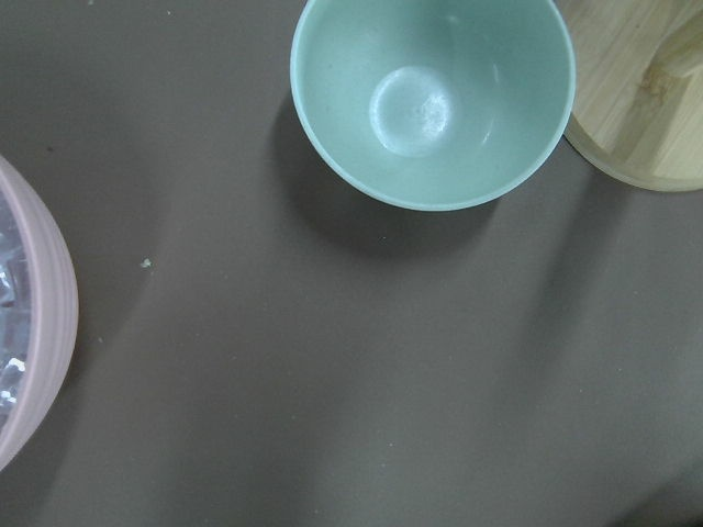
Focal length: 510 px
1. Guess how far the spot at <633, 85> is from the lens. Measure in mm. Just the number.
287
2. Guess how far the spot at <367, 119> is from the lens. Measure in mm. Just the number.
284
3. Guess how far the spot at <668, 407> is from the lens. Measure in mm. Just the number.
286
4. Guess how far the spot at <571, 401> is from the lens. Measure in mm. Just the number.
285
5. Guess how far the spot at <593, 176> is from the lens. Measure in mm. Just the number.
294
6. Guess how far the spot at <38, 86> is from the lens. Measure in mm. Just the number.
291
